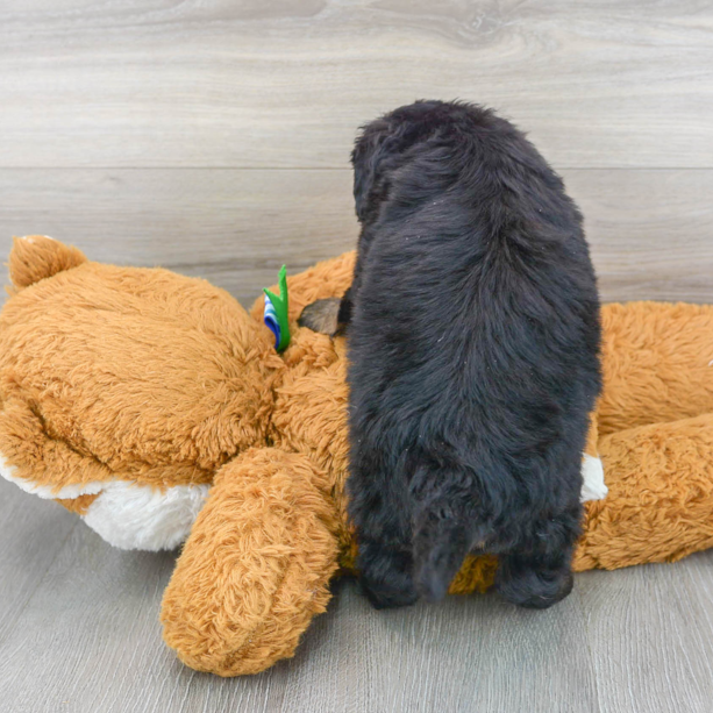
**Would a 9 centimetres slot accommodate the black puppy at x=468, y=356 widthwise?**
no

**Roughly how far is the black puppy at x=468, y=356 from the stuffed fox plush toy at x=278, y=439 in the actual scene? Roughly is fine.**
Best guess: 18 centimetres.

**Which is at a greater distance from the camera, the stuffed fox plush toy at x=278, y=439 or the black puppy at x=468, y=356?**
Farther: the stuffed fox plush toy

